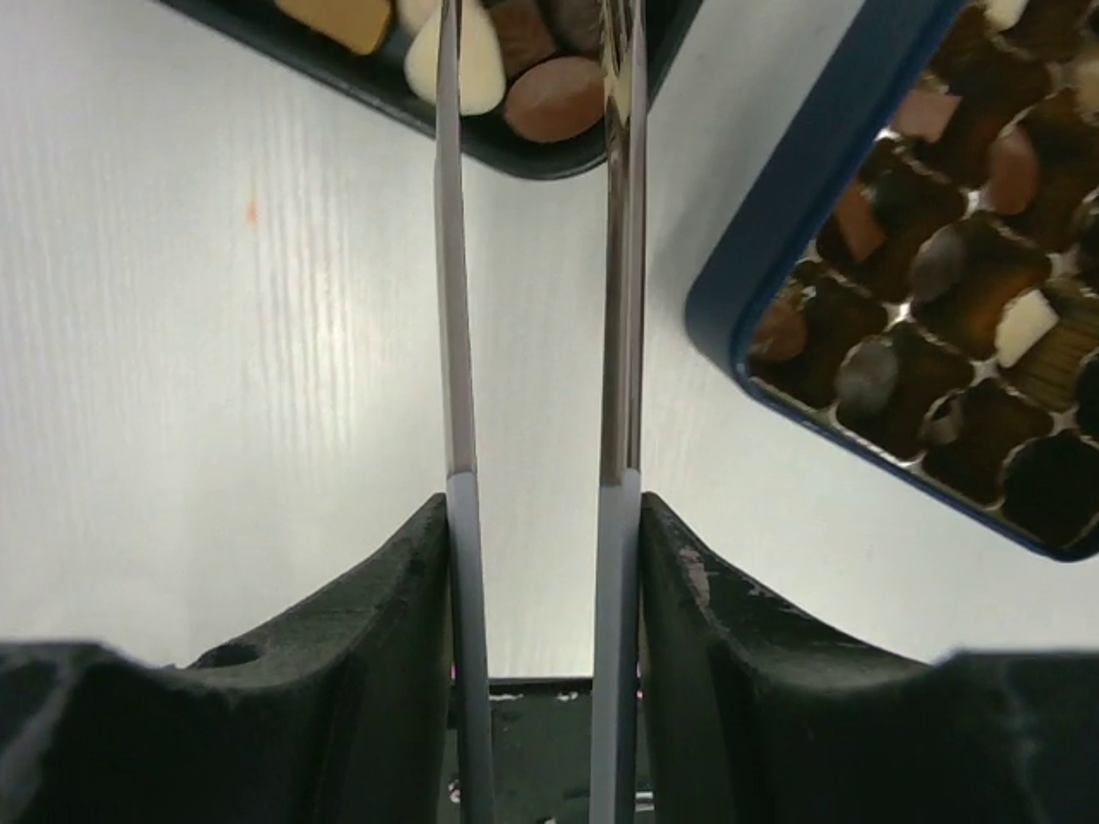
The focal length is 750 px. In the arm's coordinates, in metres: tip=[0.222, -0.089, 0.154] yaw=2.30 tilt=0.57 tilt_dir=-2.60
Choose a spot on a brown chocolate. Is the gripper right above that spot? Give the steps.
Brown chocolate: at (557, 95)
Spot straight below the gripper: (503, 341)
Offset right in the image ≈ 0.018 m
Offset up in the image ≈ 0.087 m
Image right, in the arm's axes = (cos(yaw), sin(yaw)) = (cos(2.30), sin(2.30)) = (-0.666, 0.746)
Image up, in the arm's axes = (-sin(yaw), cos(yaw)) = (-0.746, -0.666)
Move = offset right · image right + offset up · image up = 0.018 · (-0.666, 0.746) + 0.087 · (-0.746, -0.666) = (-0.077, -0.045) m
New position = tip + move = (0.222, -0.089) + (-0.077, -0.045) = (0.145, -0.134) m
Length of the move = √((-0.077)² + (-0.045)²) = 0.089 m
Lined up (within 0.02 m)? 0.089 ≥ 0.02, so no
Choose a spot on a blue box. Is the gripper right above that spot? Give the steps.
Blue box: at (895, 35)
Spot straight below the gripper: (503, 341)
Offset right in the image ≈ 0.120 m
Offset up in the image ≈ 0.102 m
Image right, in the arm's axes = (cos(yaw), sin(yaw)) = (cos(2.30), sin(2.30)) = (-0.666, 0.746)
Image up, in the arm's axes = (-sin(yaw), cos(yaw)) = (-0.746, -0.666)
Move = offset right · image right + offset up · image up = 0.120 · (-0.666, 0.746) + 0.102 · (-0.746, -0.666) = (-0.156, 0.022) m
New position = tip + move = (0.222, -0.089) + (-0.156, 0.022) = (0.066, -0.067) m
Length of the move = √((-0.156)² + 0.022²) = 0.158 m
Lined up (within 0.02 m)? 0.158 ≥ 0.02, so no
